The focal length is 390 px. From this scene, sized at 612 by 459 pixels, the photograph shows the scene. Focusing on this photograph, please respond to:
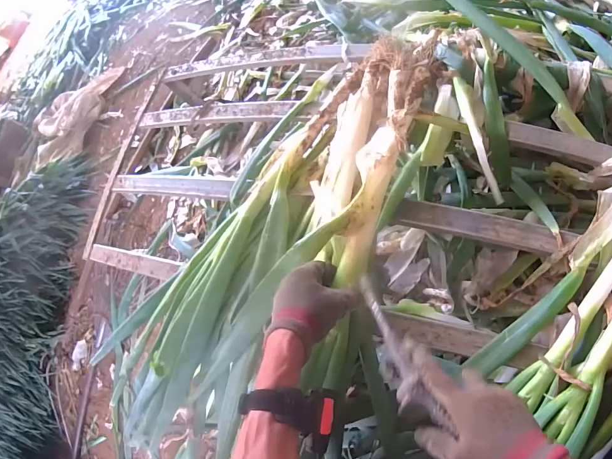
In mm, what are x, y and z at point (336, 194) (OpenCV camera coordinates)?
(42, -49, 548)

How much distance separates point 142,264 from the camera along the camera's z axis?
30.49 inches

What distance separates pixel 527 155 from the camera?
74.7cm

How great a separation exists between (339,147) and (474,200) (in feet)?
0.995

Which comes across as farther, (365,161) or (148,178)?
(148,178)

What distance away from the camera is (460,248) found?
0.679 metres

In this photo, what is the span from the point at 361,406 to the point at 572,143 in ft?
1.728

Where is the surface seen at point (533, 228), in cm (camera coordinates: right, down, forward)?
(31.7, -1.3, 48.4)

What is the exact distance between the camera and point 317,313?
0.400 metres

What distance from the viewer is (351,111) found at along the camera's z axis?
1.952ft

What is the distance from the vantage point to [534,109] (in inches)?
25.26

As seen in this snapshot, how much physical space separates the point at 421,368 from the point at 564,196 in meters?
0.539

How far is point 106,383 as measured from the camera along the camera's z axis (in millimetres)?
1186

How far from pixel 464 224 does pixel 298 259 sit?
0.241 meters

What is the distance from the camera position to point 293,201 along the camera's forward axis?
0.595m

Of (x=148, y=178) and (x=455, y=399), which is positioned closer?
(x=455, y=399)

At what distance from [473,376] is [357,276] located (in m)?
0.198

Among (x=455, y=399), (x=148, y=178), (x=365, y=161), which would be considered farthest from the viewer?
(x=148, y=178)

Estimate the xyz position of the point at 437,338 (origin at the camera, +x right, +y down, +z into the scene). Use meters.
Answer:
(0.179, 0.147, 0.491)

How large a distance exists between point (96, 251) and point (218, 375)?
0.539 meters

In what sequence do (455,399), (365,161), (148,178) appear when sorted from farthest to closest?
(148,178) → (365,161) → (455,399)

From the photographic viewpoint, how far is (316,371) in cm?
46.0
